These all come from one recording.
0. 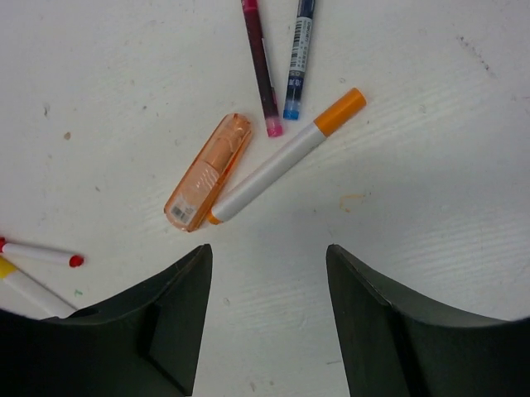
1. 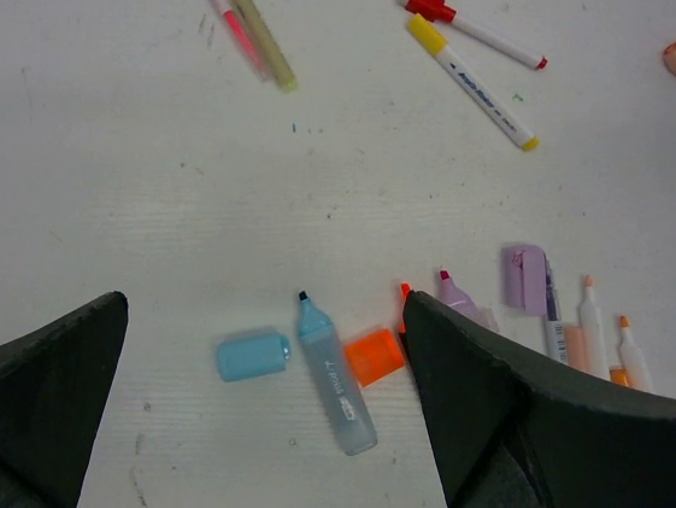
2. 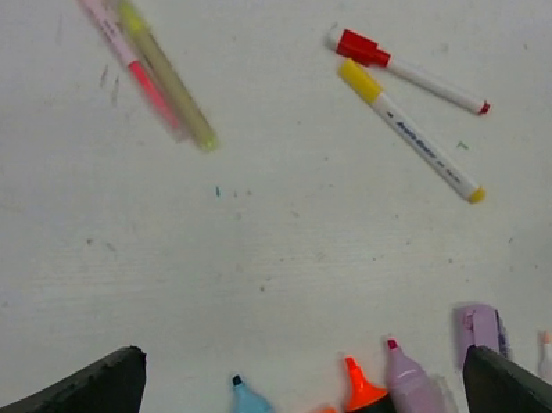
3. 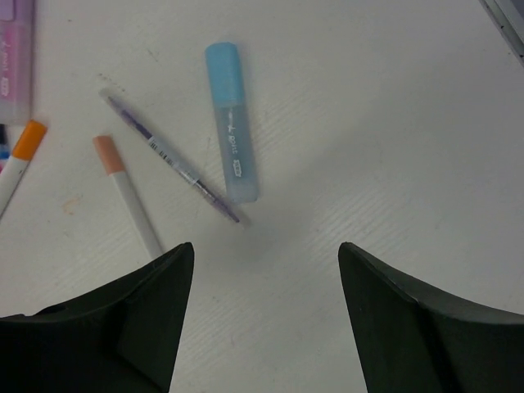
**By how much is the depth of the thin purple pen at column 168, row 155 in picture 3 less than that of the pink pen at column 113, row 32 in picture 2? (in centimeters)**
6.7cm

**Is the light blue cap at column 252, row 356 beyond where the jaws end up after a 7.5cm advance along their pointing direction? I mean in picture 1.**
no

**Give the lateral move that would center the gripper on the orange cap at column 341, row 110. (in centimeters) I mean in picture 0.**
4.1cm to the right

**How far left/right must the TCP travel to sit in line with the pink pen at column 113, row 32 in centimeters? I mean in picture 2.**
12.6cm to the left

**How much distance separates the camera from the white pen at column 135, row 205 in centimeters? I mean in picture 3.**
approximately 25.7cm

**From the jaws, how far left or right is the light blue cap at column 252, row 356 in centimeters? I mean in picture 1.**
1.8cm to the left

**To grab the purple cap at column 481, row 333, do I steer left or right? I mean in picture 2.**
right

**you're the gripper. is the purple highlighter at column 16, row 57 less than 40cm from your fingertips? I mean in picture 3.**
yes

